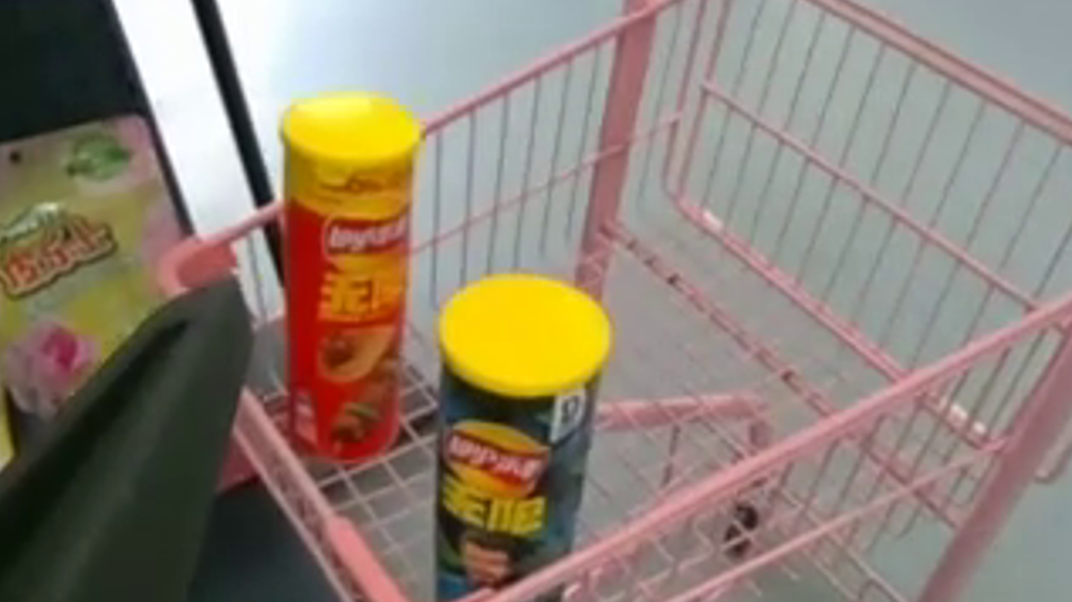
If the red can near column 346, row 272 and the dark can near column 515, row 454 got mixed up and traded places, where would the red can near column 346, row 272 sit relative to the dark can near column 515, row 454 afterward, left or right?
right
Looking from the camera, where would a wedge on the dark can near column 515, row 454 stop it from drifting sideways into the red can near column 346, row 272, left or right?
left
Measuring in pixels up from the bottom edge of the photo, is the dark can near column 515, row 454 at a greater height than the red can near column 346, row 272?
no
